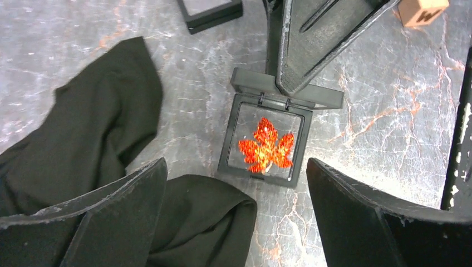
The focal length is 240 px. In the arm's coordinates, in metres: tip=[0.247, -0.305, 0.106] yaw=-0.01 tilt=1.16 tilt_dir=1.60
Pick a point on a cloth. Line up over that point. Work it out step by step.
Cloth: at (74, 155)
Spot straight below the gripper: (242, 174)
Gap right in the picture ≈ -0.155 m
Gap up in the picture ≈ 0.018 m
Picture right, in the arm's axes = (cos(yaw), sin(yaw)) = (cos(-0.01), sin(-0.01)) = (1.000, -0.010)
Picture up, in the arm's axes = (-sin(yaw), cos(yaw)) = (0.010, 1.000)
Move = gap right · picture right + gap up · picture up = -0.155 · (1.000, -0.010) + 0.018 · (0.010, 1.000) = (-0.155, 0.020) m
New position = tip + move = (0.247, -0.305) + (-0.155, 0.020) = (0.092, -0.285) m
Distance to move = √((-0.155)² + 0.020²) = 0.156 m
Lined up already (within 0.02 m)? 0.156 ≥ 0.02, so no
